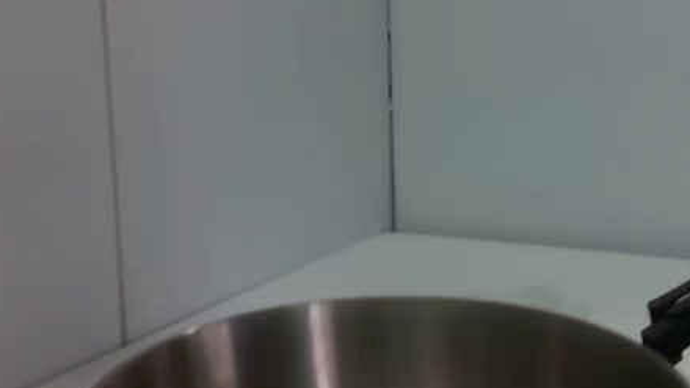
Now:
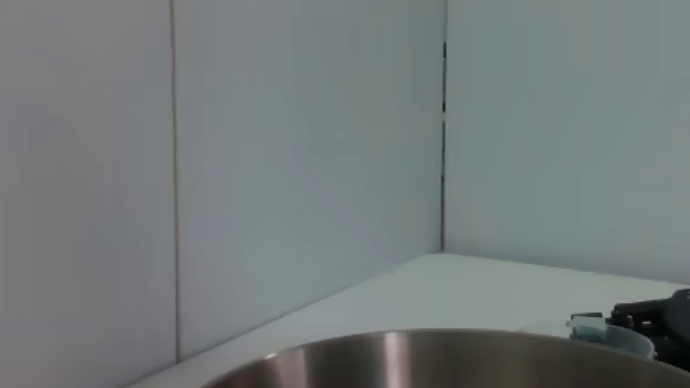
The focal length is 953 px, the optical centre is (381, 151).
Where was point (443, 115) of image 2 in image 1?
[389, 103]
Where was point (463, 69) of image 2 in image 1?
[406, 51]
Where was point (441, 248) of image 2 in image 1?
[392, 229]
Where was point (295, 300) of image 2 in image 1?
[243, 284]
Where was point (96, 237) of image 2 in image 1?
[31, 228]
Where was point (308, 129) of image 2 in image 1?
[248, 115]
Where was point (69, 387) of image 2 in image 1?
[12, 376]
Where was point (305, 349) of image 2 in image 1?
[228, 323]
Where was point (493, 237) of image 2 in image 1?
[442, 215]
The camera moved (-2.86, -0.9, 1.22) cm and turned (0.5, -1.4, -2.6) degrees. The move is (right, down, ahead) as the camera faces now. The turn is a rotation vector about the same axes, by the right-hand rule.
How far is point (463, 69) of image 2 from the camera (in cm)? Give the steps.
Match in image 1: (406, 51)
Lens distortion: small
With the camera's turn undone = (406, 51) rotated by (-0.5, 1.4, 2.6) degrees = (434, 61)
Disparity in x = 434 - 463 = -29 px
Pixels from centre = 434 - 381 = 53 px
Depth = (focal length · move right - pixels from centre · move ahead) / disparity = (953 · (-2.86) - 53 · 1.22) / (-29) = (-2725.58 - 64.66) / (-29) = -2790.24 / (-29) = 96.2 cm
